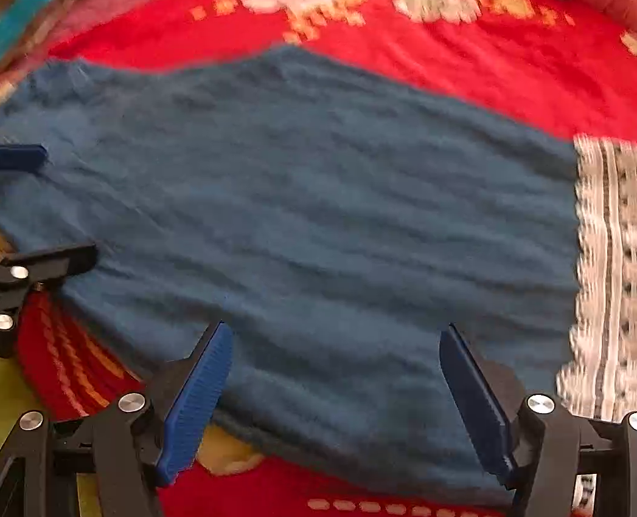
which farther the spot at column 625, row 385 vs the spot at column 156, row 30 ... the spot at column 156, row 30
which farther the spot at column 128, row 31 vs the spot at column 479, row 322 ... the spot at column 128, row 31
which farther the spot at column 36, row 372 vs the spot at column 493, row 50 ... the spot at column 493, row 50
